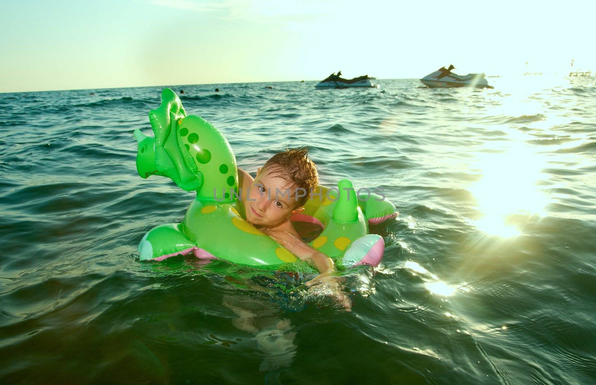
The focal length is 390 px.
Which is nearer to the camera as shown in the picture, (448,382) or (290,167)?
(448,382)

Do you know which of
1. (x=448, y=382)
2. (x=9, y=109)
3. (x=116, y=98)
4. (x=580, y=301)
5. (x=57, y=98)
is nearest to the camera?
(x=448, y=382)

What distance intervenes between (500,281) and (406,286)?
0.71 metres

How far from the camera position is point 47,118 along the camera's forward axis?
1438 centimetres

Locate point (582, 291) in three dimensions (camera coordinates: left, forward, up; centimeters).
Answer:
(-194, 269, -68)

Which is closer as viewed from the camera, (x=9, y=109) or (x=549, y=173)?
(x=549, y=173)

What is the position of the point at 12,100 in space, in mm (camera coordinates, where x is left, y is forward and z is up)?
(20816, 28719, 6667)

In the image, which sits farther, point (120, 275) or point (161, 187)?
point (161, 187)

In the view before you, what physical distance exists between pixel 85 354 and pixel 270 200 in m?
1.58

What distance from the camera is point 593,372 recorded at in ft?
6.47

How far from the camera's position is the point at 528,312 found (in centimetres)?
249

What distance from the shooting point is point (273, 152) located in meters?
7.32

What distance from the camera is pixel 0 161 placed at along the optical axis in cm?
680

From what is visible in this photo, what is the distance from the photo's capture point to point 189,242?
10.2 ft

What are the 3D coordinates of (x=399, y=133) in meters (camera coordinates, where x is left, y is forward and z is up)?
(-2.53, 9.78, 1.47)

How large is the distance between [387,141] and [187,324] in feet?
23.5

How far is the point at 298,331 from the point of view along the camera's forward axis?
2.29 metres

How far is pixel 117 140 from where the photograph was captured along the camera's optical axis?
29.6 ft

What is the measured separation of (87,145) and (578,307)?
8613 mm

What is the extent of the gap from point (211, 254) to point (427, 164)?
180 inches

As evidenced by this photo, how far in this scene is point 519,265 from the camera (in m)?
3.10

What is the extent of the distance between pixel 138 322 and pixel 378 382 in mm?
1436

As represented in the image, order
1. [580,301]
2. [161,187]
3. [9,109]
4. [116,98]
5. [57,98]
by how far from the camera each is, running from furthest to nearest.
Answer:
1. [57,98]
2. [116,98]
3. [9,109]
4. [161,187]
5. [580,301]
